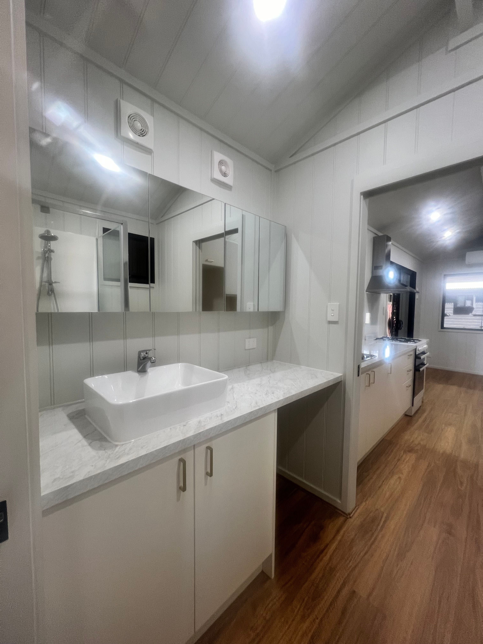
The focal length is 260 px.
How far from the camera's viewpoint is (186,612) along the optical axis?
0.96m

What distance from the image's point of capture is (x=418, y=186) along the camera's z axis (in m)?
2.04

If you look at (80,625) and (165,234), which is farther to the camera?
(165,234)

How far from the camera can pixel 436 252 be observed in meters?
4.71

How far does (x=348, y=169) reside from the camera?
1.62 meters

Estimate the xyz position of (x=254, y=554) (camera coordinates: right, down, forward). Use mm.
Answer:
(59, 1091, 1205)

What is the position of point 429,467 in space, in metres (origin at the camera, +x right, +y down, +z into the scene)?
(1.60, 1.24, 2.19)

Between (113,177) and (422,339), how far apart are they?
3830 millimetres

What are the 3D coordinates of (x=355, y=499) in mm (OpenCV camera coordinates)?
(785, 1225, 1769)

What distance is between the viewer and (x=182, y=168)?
4.88ft

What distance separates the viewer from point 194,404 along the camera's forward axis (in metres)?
1.03

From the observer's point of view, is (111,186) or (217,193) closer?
(111,186)

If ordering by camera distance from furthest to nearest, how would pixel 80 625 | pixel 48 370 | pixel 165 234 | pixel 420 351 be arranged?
pixel 420 351, pixel 165 234, pixel 48 370, pixel 80 625

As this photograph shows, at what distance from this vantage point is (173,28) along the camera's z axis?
1.13 m

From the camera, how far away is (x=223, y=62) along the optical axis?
51.4 inches

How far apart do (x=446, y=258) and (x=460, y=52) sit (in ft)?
15.9

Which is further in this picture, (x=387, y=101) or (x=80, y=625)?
(x=387, y=101)

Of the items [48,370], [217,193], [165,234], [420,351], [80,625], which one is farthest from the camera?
[420,351]

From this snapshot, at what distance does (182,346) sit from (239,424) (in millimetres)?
660

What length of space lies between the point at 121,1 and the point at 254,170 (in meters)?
1.06

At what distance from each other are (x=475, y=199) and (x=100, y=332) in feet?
11.2

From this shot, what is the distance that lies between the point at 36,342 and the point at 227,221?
4.40ft

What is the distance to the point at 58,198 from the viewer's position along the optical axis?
1.04 m
